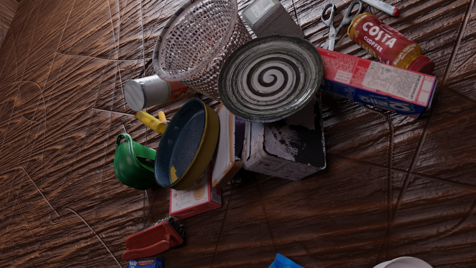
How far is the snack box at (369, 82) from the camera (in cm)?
57.1
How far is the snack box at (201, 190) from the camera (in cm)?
75.1
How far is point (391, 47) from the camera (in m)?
0.583
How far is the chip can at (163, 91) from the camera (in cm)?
82.2
